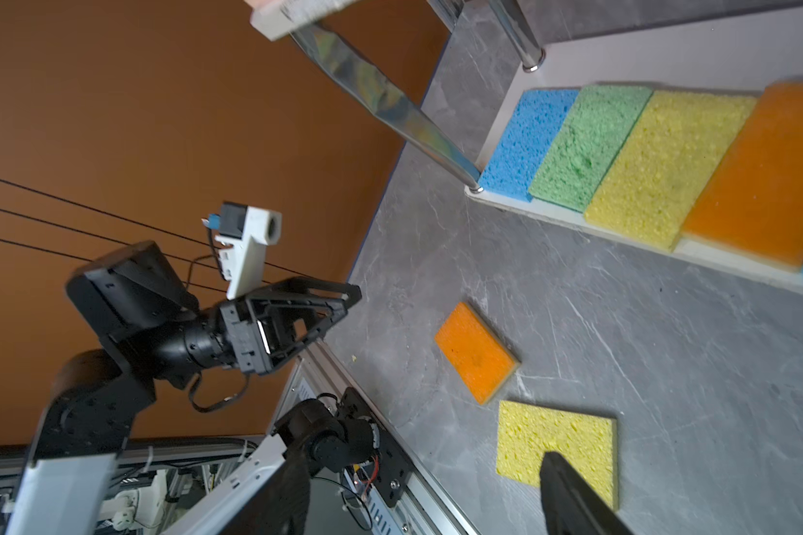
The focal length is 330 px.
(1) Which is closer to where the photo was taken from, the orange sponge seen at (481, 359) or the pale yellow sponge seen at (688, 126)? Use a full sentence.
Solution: Comparing how far the orange sponge seen at (481, 359) and the pale yellow sponge seen at (688, 126) are from the camera, the nearer is the pale yellow sponge.
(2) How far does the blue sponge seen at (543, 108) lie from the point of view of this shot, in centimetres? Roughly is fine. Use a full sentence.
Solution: In this image, the depth of the blue sponge seen at (543, 108) is roughly 38 centimetres.
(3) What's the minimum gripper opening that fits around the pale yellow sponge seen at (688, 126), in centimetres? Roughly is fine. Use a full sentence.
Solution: The width of the pale yellow sponge seen at (688, 126) is 7 centimetres.
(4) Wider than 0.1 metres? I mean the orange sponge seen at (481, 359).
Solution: Nope
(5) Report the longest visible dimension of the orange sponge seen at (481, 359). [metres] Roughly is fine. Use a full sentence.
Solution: In real life, the orange sponge seen at (481, 359) is about 0.11 metres long.
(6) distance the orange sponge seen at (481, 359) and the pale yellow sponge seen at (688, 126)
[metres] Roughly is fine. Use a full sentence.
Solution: The orange sponge seen at (481, 359) and the pale yellow sponge seen at (688, 126) sit about 0.30 metres from each other.
